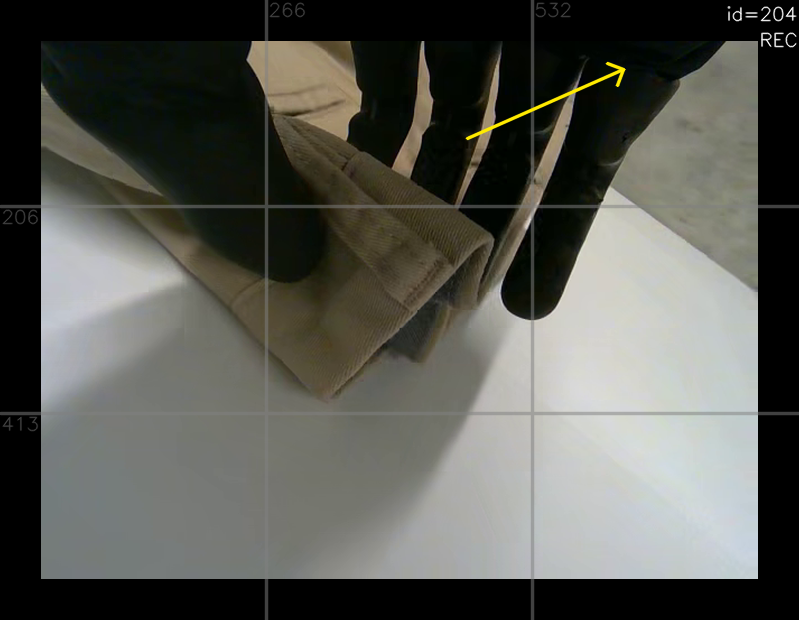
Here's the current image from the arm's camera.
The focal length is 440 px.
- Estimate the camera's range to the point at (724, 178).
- 0.555 m
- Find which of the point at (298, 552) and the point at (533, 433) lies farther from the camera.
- the point at (533, 433)
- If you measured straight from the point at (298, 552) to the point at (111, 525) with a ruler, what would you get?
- 0.078 m
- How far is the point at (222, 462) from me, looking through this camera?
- 0.203 m
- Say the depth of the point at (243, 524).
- 0.195 m
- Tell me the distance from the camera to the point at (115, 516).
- 0.179 m
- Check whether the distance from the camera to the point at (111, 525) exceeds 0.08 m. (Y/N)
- Y
